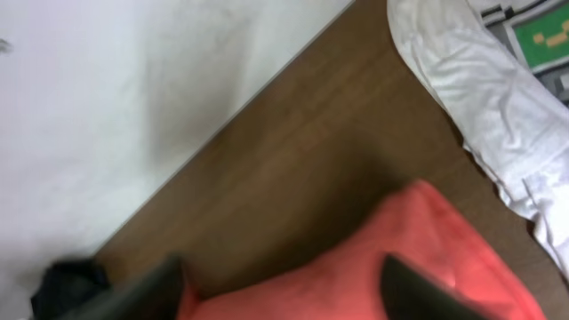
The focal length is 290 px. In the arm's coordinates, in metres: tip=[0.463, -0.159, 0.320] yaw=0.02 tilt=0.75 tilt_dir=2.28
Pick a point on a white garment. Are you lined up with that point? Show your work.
White garment: pixel (510, 118)
Where the gripper would land if lowered straight down: (411, 213)
Error right in the picture ≈ 0.109 m
Error up in the picture ≈ 0.109 m
Picture right, in the arm's axes = (cos(yaw), sin(yaw)) = (cos(0.02), sin(0.02)) = (1.000, 0.020)
Picture up, in the arm's axes = (-sin(yaw), cos(yaw)) = (-0.020, 1.000)
Move = error right × picture right + error up × picture up = 0.109 × (1.000, 0.020) + 0.109 × (-0.020, 1.000) = (0.107, 0.111) m
Target = tip + move = (0.463, -0.159) + (0.107, 0.111) = (0.570, -0.048) m
Length of the move = √(0.107² + 0.111²) = 0.154 m
Lined up (within 0.02 m)? 0.154 ≥ 0.02, so no
